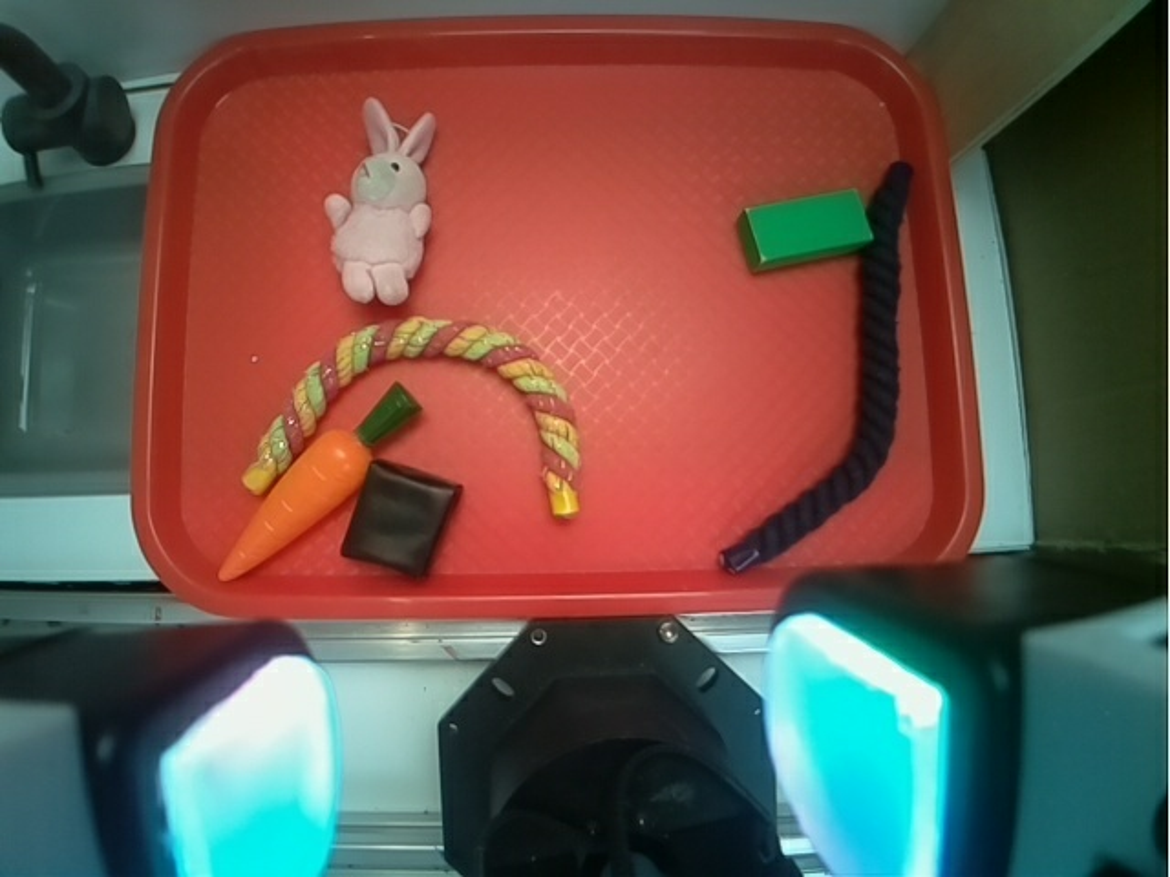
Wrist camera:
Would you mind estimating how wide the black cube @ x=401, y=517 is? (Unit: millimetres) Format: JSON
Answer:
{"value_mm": 41}
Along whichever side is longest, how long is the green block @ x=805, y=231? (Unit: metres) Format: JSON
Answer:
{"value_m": 0.064}
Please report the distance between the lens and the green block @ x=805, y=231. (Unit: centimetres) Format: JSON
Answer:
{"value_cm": 29.6}
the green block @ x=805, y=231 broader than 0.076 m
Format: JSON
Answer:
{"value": false}
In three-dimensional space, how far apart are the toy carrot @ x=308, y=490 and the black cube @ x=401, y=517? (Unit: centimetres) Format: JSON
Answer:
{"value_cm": 4.6}
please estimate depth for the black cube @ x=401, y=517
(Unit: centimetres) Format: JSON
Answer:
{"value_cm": 27.6}
